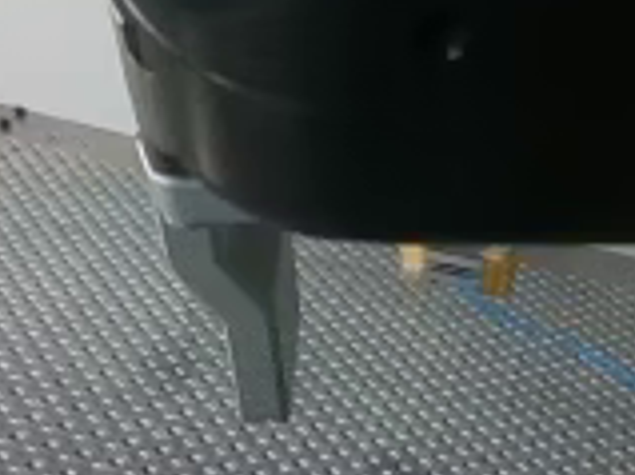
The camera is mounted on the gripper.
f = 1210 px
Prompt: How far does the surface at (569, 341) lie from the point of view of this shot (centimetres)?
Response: 89.2 cm

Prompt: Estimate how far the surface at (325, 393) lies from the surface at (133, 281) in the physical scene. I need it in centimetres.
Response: 17.8 cm

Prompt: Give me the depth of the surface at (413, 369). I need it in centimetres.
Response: 83.3 cm

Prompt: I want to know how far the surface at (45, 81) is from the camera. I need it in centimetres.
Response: 162.3 cm

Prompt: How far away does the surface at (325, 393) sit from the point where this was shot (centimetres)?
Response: 79.4 cm

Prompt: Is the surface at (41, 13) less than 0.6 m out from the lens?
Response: no

